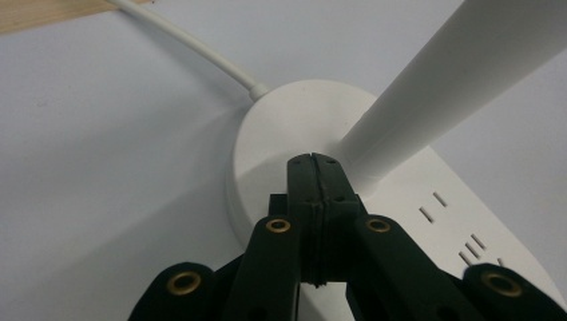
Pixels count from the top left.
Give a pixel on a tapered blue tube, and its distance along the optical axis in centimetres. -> Not visible
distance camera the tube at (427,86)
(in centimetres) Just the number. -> 7.4
